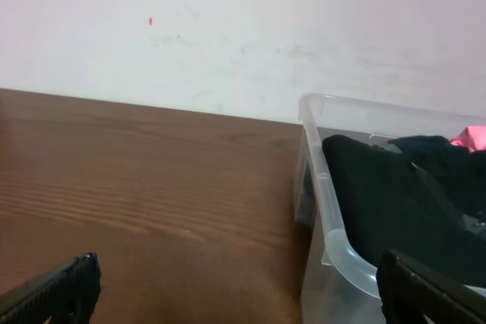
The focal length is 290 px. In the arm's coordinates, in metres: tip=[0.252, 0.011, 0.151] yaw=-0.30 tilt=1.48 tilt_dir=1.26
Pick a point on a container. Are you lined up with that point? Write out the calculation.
Container: pixel (320, 202)
Spot straight below the gripper: below the picture
Offset right in the picture: about 0.059 m
Offset up in the picture: about 0.077 m
Picture right, in the arm's axes = (cos(yaw), sin(yaw)) = (cos(-0.30), sin(-0.30)) = (0.955, -0.296)
Picture up, in the arm's axes = (-sin(yaw), cos(yaw)) = (0.296, 0.955)
Move = offset right * picture right + offset up * picture up = 0.059 * (0.955, -0.296) + 0.077 * (0.296, 0.955) = (0.079, 0.056) m
Goal = tip + move = (0.252, 0.011) + (0.079, 0.056) = (0.331, 0.067) m
Length of the move = sqrt(0.079^2 + 0.056^2) = 0.097 m
Lined up (within 0.02 m)? 0.097 >= 0.02, so no
